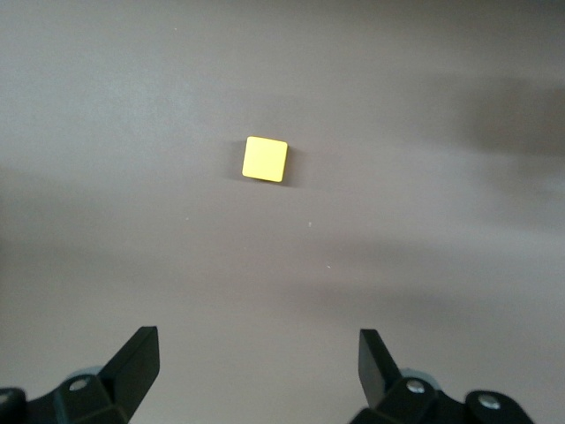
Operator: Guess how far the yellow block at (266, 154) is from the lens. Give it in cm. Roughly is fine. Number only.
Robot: 42
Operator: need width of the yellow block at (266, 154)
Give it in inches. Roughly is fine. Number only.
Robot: 2
